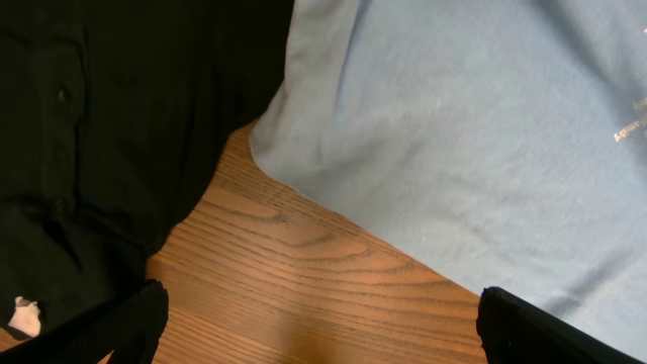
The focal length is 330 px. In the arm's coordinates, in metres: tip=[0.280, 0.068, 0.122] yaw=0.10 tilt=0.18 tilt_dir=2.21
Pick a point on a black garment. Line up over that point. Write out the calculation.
Black garment: at (135, 77)
Going straight down, the gripper lands at: (341, 173)
Offset right in the picture ≈ -0.126 m
Offset up in the picture ≈ 0.061 m
Picture right, in the arm's axes = (cos(yaw), sin(yaw)) = (cos(0.10), sin(0.10)) = (0.995, 0.100)
Picture up, in the arm's axes = (-sin(yaw), cos(yaw)) = (-0.100, 0.995)
Move = offset right × picture right + offset up × picture up = -0.126 × (0.995, 0.100) + 0.061 × (-0.100, 0.995) = (-0.131, 0.048) m
New position = tip + move = (0.280, 0.068) + (-0.131, 0.048) = (0.149, 0.116) m
Distance to move = √((-0.131)² + 0.048²) = 0.140 m
Lined up before the move (within 0.02 m)? 0.140 ≥ 0.02, so no
